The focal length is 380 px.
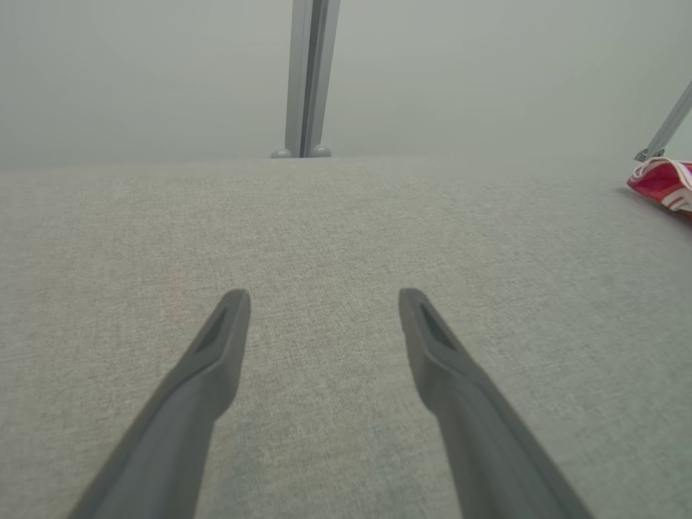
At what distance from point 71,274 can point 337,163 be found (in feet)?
0.724

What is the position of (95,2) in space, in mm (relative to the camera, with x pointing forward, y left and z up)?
(400, 290, 298)

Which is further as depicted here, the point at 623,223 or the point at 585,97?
the point at 585,97

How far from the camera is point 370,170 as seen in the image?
1.082ft

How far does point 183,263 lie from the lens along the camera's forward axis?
0.193 metres

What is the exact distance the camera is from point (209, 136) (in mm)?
564

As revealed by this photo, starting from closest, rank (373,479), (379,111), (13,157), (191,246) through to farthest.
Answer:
(373,479) < (191,246) < (13,157) < (379,111)

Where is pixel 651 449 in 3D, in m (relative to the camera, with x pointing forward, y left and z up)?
(0.158, -0.127, -0.079)

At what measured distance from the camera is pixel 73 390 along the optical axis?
0.134 metres

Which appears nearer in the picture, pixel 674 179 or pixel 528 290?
pixel 528 290

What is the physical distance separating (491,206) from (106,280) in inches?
10.41

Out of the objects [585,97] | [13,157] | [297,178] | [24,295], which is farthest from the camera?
[585,97]

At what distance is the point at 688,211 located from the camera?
0.354m

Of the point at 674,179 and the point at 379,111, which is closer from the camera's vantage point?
the point at 674,179

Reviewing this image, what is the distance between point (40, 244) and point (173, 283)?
0.083m

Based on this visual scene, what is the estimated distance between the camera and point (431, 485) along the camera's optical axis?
0.431 ft

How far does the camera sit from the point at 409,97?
2.162 feet

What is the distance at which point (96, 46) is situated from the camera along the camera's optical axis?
42.9cm

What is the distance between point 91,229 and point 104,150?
391 millimetres

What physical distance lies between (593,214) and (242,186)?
0.287 metres

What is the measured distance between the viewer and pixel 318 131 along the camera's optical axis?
63.8 cm

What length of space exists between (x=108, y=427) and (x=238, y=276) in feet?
0.279

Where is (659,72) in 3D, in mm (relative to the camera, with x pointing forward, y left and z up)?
(815, -694, 415)
